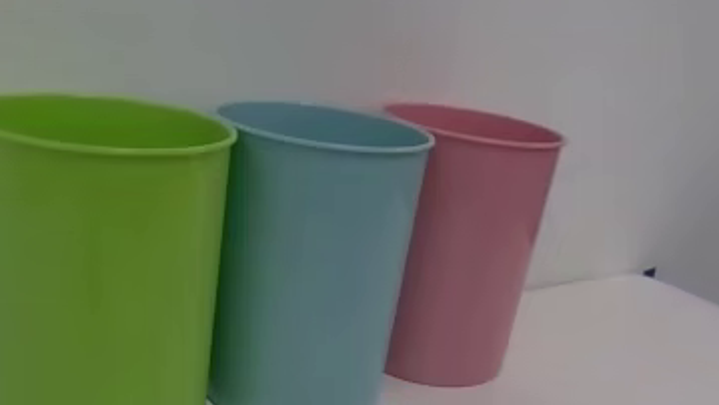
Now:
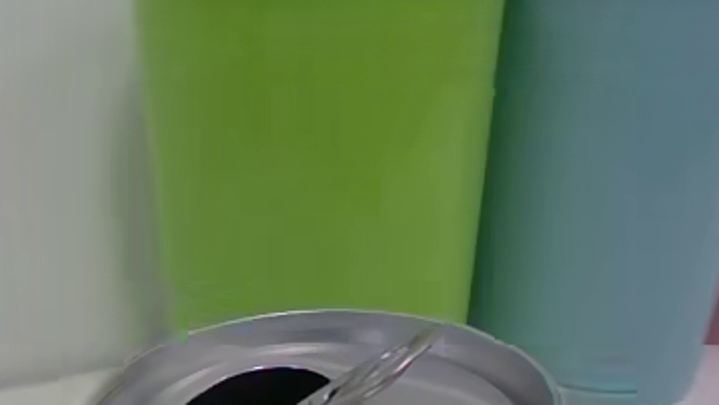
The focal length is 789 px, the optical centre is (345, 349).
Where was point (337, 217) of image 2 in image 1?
[113, 297]
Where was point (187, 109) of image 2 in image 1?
[7, 222]
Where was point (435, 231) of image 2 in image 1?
[182, 306]
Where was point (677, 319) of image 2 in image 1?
[356, 363]
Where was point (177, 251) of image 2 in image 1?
out of view
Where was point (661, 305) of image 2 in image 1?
[344, 354]
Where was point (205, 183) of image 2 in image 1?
[18, 271]
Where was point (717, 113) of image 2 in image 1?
[371, 231]
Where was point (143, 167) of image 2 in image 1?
out of view
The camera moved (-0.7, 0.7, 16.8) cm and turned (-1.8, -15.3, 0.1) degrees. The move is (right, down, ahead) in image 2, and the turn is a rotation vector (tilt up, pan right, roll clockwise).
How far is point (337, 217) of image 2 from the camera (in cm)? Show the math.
Match in image 1: (113, 297)
Lens distortion: small
Without the rotation = (113, 297) rotated by (1.8, 15.3, -0.1) degrees = (330, 275)
Shift in y = 275 - 217 = 58 px
Pixels from centre = 275 - 349 = -74 px
Depth = (focal length * move down - pixels from centre * move ahead) / shift = (789 * 0.7 - (-74) * 16.8) / 58 = (552.3 - (-1243.2)) / 58 = 1795.5 / 58 = 31.0 cm
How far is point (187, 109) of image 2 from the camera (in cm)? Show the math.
Match in image 1: (7, 222)
Lens distortion: small
Without the rotation = (7, 222) rotated by (1.8, 15.3, -0.1) degrees = (234, 207)
Shift in y = 207 - 109 = 98 px
Pixels from centre = 207 - 349 = -142 px
Depth = (focal length * move down - pixels from centre * move ahead) / shift = (789 * 0.7 - (-142) * 16.8) / 98 = (552.3 - (-2385.6)) / 98 = 2937.9 / 98 = 30.0 cm
